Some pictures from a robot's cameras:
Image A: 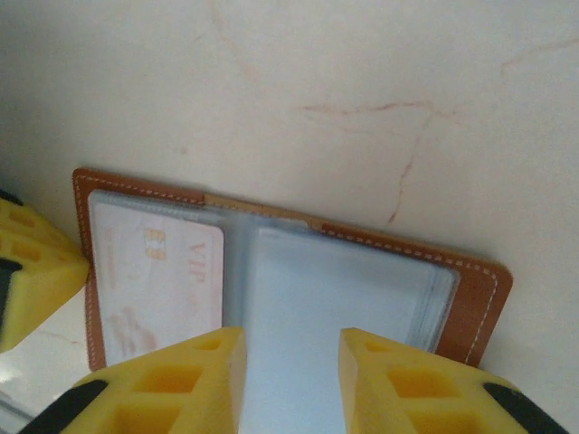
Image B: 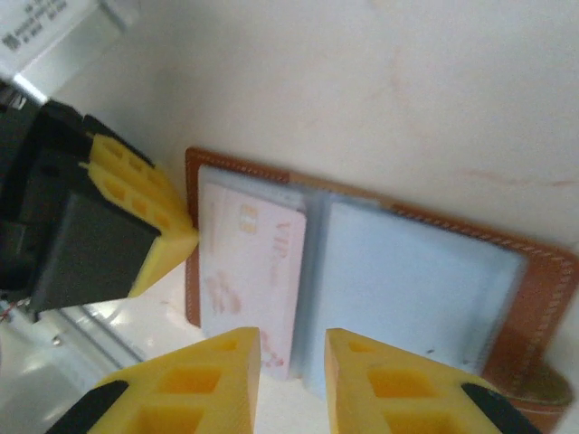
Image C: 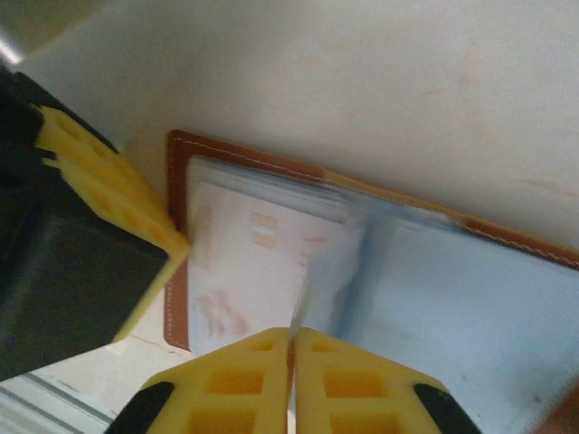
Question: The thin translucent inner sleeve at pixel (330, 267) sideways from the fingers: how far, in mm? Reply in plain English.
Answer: Roughly 13mm to the right for the thin translucent inner sleeve at pixel (330, 267).

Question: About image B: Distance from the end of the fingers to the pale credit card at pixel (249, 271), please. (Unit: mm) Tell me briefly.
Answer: Close to 68mm.

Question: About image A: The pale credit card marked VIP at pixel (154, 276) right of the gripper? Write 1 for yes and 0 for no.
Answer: 0

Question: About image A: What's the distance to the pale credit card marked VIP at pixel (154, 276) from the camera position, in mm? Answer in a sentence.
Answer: I'd estimate 135mm.

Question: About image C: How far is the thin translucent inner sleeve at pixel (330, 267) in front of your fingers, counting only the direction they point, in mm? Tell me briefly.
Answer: 36mm from the fingertips.

